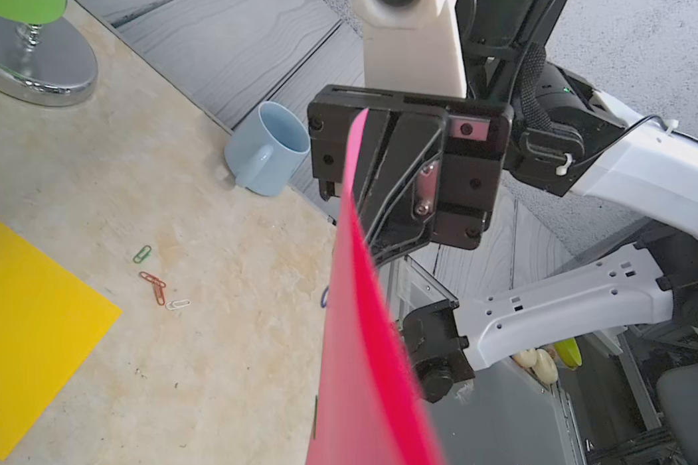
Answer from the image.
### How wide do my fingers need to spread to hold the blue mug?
3.7in

